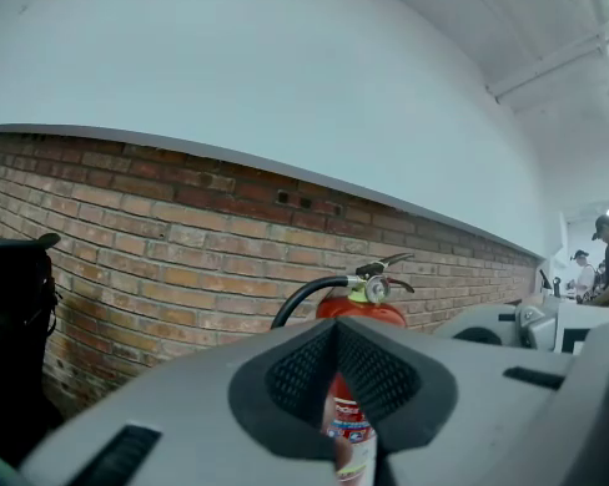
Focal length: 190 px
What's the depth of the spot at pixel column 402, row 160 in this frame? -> ~54.7 cm
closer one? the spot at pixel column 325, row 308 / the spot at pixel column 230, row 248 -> the spot at pixel column 325, row 308
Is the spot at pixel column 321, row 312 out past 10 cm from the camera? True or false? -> true
